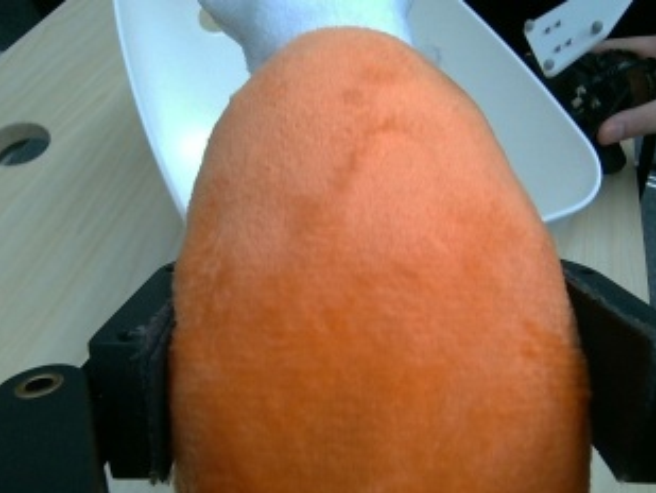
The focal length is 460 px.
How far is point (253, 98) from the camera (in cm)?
7.7
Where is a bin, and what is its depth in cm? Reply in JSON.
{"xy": [519, 139], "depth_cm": 24.9}
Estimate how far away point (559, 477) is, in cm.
6.5
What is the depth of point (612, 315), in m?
0.071
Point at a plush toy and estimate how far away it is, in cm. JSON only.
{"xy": [370, 298], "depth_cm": 6.1}
